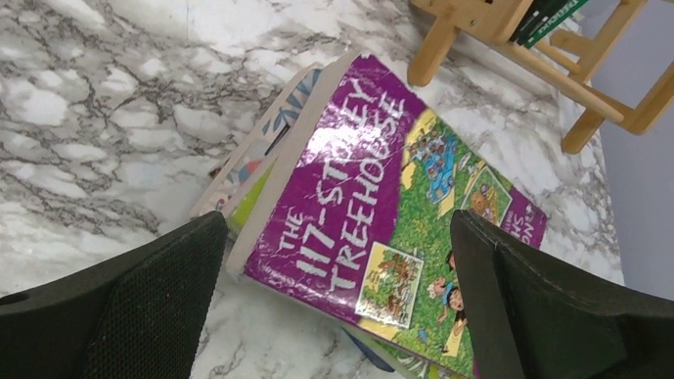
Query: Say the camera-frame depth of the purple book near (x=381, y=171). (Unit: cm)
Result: about 23.3 cm
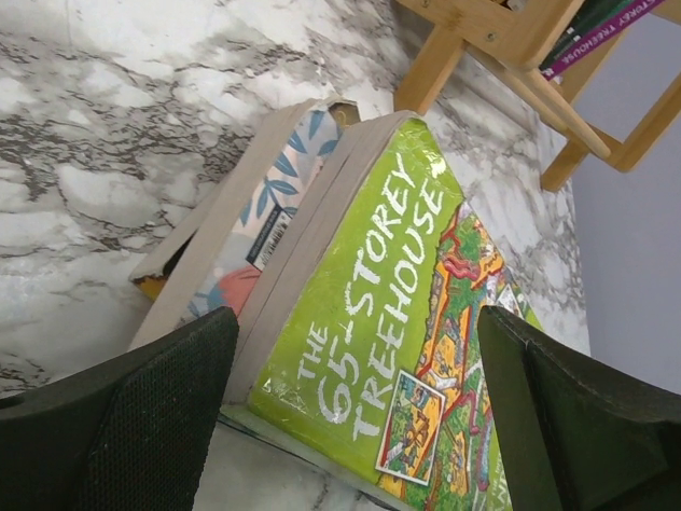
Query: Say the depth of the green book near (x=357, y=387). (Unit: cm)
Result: about 16.7 cm
